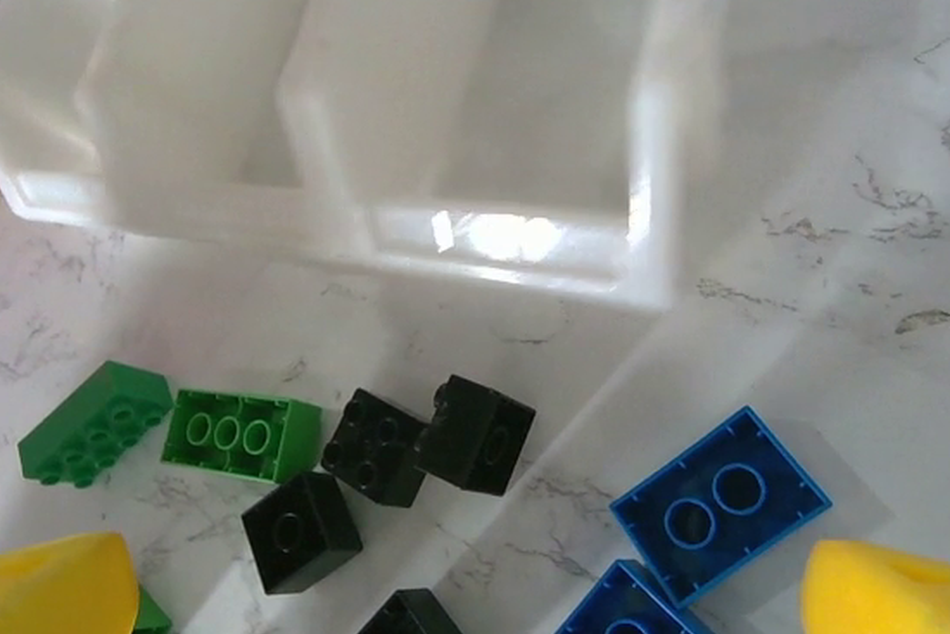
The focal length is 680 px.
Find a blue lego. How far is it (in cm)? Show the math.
Location: (734, 494)
Endpoints: (643, 556), (789, 455)
Span in the image = sqrt((789 - 643)^2 + (556 - 455)^2) = 178 px
Actual span ≈ 4.8 cm
Depth = focal length * actual span / span in the image = 680 * 4.8 / 178 = 18.3 cm
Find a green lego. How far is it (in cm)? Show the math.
Location: (121, 401)
Endpoints: (37, 479), (153, 373)
Span in the image = sqrt((153 - 37)^2 + (479 - 373)^2) = 157 px
Actual span ≈ 6.7 cm
Depth = focal length * actual span / span in the image = 680 * 6.7 / 157 = 29.0 cm
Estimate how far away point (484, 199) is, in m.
0.271
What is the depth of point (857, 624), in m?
0.081
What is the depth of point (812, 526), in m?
0.187
